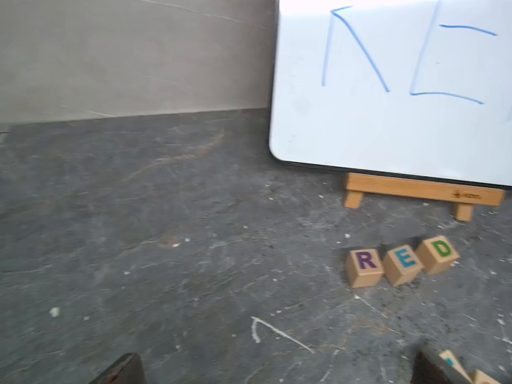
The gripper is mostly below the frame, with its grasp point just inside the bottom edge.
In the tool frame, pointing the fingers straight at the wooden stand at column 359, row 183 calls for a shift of 10.3 cm right and 3.8 cm down.
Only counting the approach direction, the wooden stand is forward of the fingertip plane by 26.6 cm.
